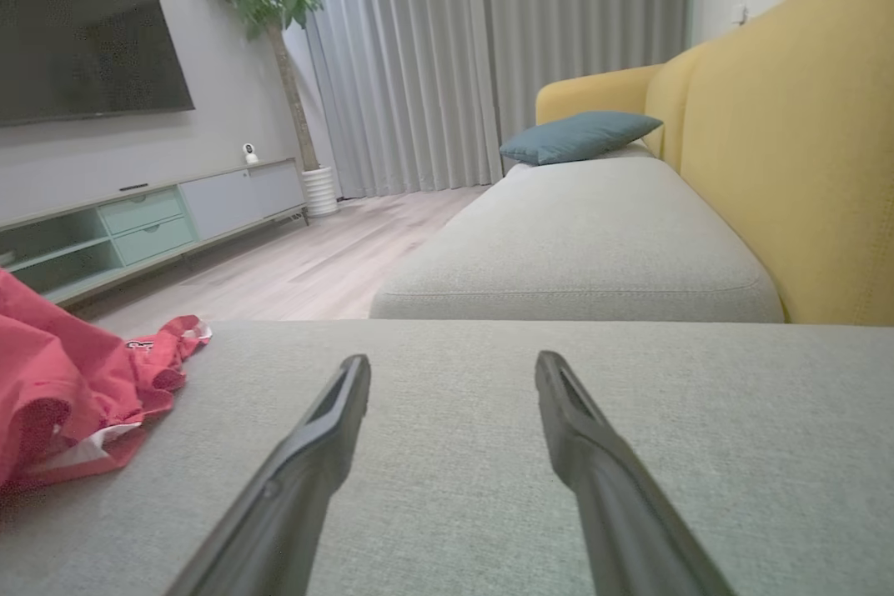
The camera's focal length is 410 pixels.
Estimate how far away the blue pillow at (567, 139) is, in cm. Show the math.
Actual size ≈ 52.1 cm
Edges: (510, 157), (648, 116)
Apparent size = √((648 - 510)² + (157 - 116)²) = 144 px
Depth = focal length · actual size / apparent size = 410 · 52.1 / 144 = 148.3 cm
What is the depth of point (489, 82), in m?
3.304
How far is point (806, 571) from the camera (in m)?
0.144
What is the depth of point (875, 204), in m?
0.360
